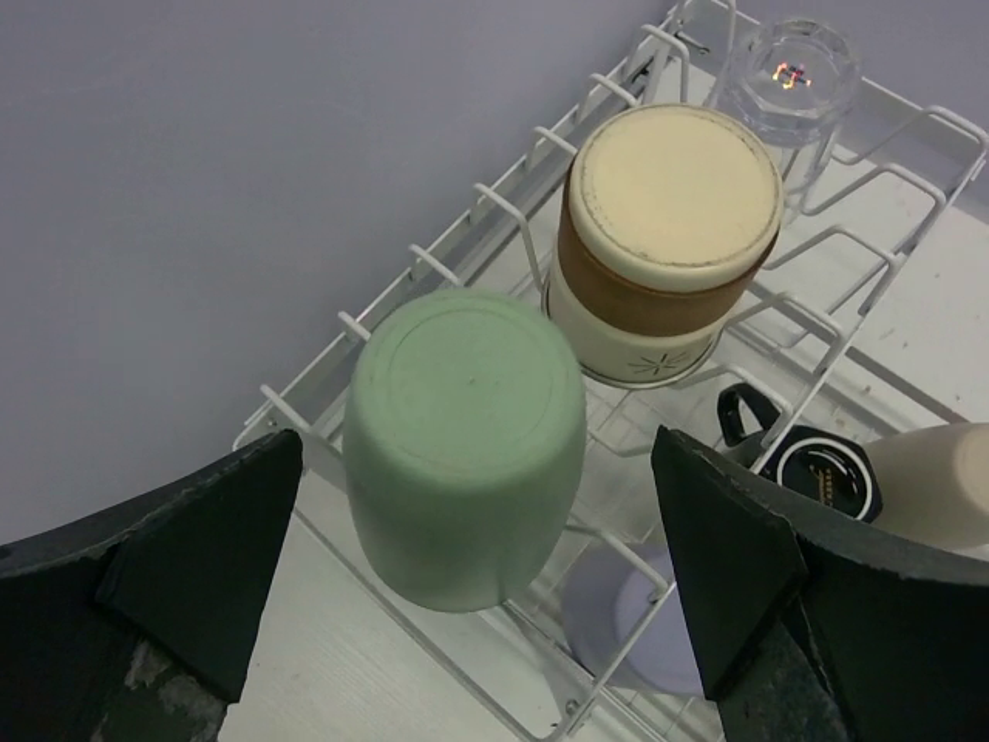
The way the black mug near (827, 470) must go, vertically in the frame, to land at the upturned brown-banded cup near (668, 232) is up.
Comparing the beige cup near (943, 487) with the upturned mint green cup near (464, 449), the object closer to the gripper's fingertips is the upturned mint green cup.
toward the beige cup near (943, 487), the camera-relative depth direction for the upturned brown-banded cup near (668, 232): farther
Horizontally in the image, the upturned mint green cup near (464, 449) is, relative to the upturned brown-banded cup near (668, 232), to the left.
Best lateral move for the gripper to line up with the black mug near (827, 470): right.
